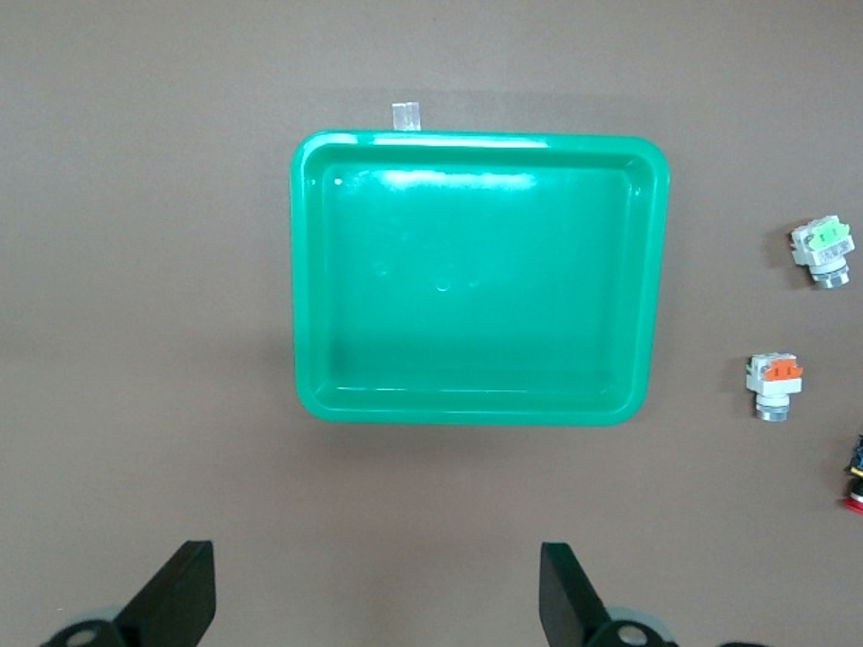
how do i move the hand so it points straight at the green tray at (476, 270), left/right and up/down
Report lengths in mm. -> Right 70mm / up 103mm
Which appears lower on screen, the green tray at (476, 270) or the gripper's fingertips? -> The gripper's fingertips
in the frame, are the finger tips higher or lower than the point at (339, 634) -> Higher
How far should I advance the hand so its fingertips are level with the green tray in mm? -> ~371mm
